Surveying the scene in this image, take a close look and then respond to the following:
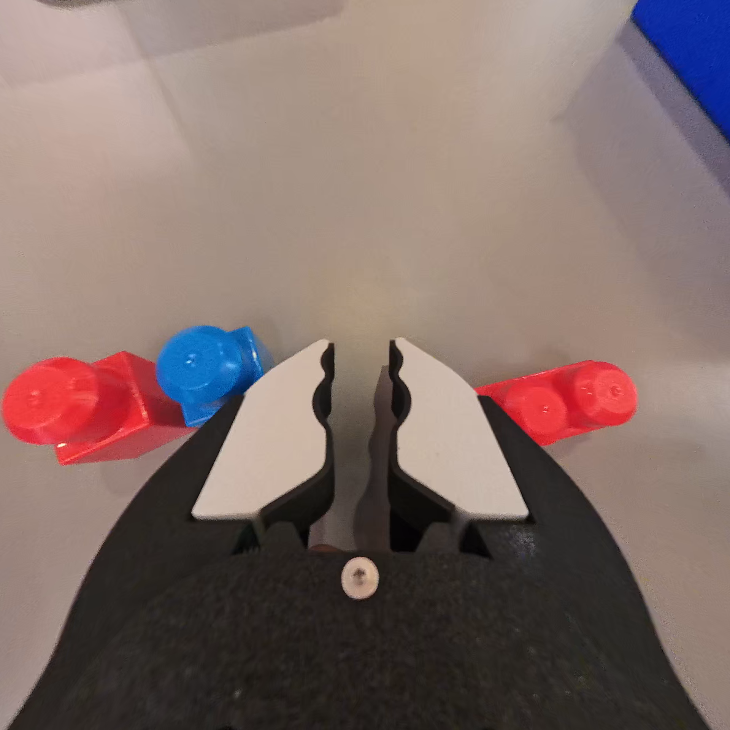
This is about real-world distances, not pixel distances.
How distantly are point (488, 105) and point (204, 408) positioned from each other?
10.10 inches

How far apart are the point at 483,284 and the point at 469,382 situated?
5.8 cm

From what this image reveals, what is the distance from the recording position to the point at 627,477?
0.505ft

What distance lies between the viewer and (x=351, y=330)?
0.163 meters

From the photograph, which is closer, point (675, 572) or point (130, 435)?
point (130, 435)

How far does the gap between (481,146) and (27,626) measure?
33.4 cm

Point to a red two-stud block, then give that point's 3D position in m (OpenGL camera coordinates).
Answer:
(565, 399), at (0.085, -0.014, -0.129)

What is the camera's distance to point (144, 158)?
17.9cm

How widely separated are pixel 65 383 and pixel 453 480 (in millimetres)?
115

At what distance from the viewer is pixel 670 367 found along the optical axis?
17.0cm

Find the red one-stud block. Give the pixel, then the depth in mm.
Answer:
[78, 407], 92 mm

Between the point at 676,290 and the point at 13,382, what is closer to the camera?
the point at 13,382

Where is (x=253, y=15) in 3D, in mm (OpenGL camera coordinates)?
(-77, 241, -211)

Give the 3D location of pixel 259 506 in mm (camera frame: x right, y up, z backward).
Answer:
(-22, -29, -63)

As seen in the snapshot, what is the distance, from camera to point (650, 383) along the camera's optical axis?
16.7 centimetres

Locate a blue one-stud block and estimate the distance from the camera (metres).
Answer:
(209, 371), 0.101 metres

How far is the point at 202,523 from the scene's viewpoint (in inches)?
2.39

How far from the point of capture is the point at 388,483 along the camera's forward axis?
0.258 ft

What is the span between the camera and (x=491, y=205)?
188 millimetres
